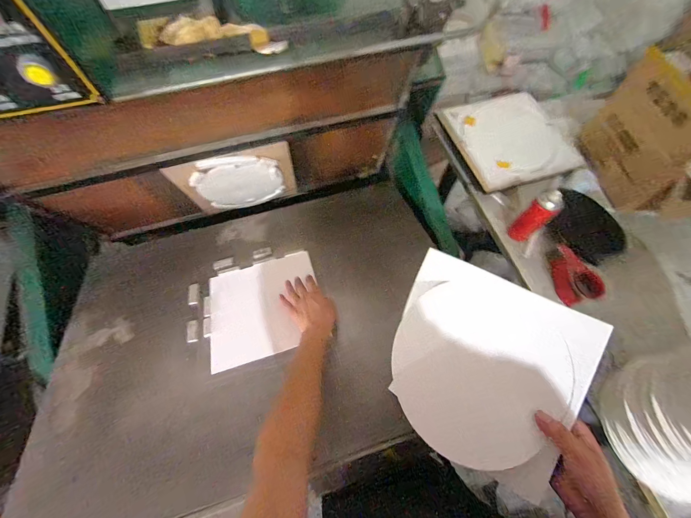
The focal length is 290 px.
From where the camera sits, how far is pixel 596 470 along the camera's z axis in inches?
14.29

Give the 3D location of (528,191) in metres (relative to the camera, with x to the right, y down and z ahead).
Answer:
(0.589, -0.216, 0.934)

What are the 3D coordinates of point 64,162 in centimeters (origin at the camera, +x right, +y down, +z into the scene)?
(-64.3, -22.2, 66.7)

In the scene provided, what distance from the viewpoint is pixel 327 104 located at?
781 millimetres

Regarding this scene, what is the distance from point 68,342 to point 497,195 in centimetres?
122.8

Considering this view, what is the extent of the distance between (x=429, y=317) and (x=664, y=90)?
925mm

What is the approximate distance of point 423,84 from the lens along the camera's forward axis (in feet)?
2.412

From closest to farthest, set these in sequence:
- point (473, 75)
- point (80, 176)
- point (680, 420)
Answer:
point (680, 420)
point (80, 176)
point (473, 75)

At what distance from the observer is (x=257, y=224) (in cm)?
88.5

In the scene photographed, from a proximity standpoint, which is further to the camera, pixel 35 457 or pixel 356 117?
pixel 356 117

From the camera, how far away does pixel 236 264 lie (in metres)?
0.798

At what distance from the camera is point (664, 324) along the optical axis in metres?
0.797

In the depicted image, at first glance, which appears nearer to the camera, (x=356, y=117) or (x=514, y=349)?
(x=514, y=349)

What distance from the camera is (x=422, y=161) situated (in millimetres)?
825

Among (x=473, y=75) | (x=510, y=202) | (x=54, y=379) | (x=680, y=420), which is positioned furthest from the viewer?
(x=473, y=75)

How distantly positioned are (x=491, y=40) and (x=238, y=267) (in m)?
1.664

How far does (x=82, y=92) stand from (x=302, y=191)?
723mm

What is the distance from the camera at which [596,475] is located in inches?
14.25

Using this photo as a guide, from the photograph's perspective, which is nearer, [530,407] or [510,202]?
[530,407]

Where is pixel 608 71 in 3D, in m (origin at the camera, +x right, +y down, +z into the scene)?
(1.692, -1.205, 1.873)

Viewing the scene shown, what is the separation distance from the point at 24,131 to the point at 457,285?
878 millimetres

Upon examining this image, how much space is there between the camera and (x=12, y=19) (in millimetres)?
250

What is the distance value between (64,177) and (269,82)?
1.782ft
